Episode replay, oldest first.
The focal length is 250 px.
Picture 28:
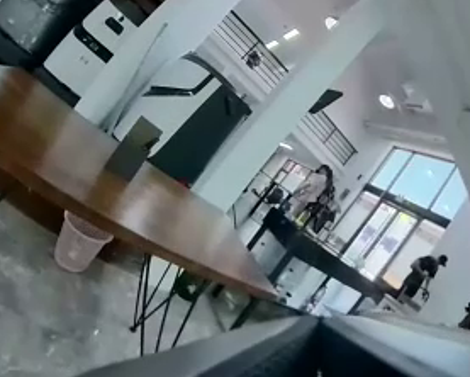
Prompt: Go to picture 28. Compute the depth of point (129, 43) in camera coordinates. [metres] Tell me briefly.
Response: In camera coordinates, point (129, 43) has a depth of 1.41 m.

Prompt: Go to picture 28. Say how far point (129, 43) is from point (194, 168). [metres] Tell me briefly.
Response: Between point (129, 43) and point (194, 168), the distance is 0.93 m.

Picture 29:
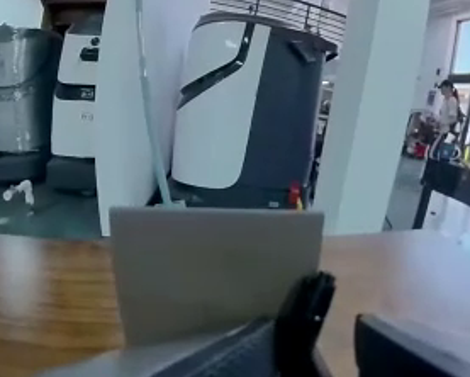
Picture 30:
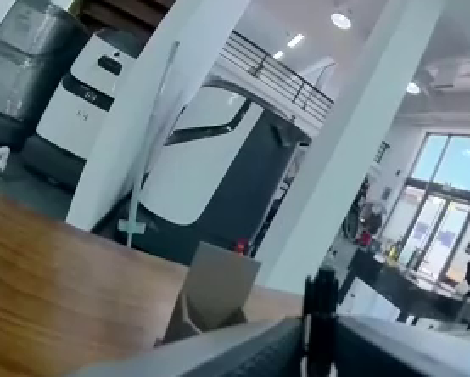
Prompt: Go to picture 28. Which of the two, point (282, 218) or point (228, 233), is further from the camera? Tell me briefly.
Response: Of point (282, 218) and point (228, 233), the one with the larger depth is point (282, 218).

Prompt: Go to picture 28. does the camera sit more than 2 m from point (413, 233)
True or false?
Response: true

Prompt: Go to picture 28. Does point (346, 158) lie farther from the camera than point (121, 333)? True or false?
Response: true

